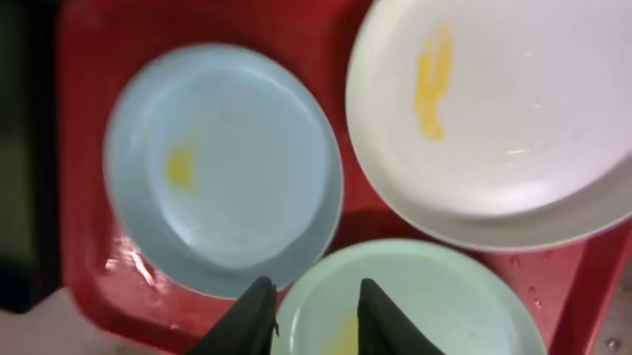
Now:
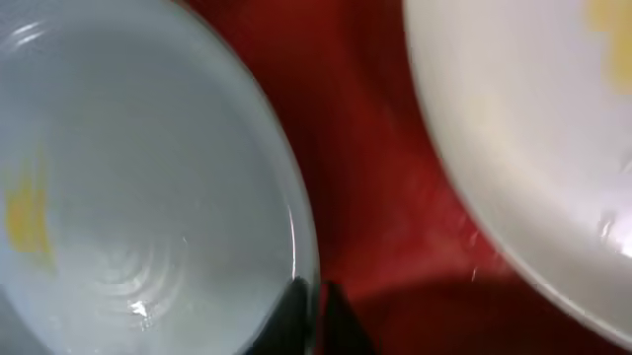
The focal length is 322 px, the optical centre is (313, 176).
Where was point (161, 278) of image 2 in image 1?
[231, 208]
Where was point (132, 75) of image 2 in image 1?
[226, 108]
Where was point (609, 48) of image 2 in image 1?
[425, 121]
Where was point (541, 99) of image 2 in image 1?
[402, 137]
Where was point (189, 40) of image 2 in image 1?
[257, 96]
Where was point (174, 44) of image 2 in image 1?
[249, 97]
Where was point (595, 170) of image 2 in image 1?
[421, 166]
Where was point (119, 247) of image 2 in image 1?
[210, 192]
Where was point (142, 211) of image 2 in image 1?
[225, 174]
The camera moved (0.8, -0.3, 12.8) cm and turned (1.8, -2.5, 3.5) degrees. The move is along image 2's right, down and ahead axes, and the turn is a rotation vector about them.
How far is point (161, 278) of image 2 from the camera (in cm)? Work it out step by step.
Same point in image 1: (231, 208)
Lens distortion: small
With the camera's turn undone = (231, 208) rotated by (-1.8, 2.5, -3.5) degrees = (248, 222)
Parallax in x = 248 − 161 = 87 px
Pixels from centre = 248 − 313 = -65 px
Depth = (focal length × move right − pixels from centre × move ahead) / parallax = (322 × 0.8 − (-65) × 12.8) / 87 = (257.6 − (-832)) / 87 = 1089.6 / 87 = 12.5 cm
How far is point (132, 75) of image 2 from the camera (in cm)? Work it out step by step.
Same point in image 1: (226, 108)
Lens distortion: small
With the camera's turn undone = (226, 108) rotated by (-1.8, 2.5, -3.5) degrees = (238, 124)
Parallax in x = 238 − 132 = 106 px
Pixels from centre = 238 − 313 = -75 px
Depth = (focal length × move right − pixels from centre × move ahead) / parallax = (322 × 0.8 − (-75) × 12.8) / 106 = (257.6 − (-960)) / 106 = 1217.6 / 106 = 11.5 cm
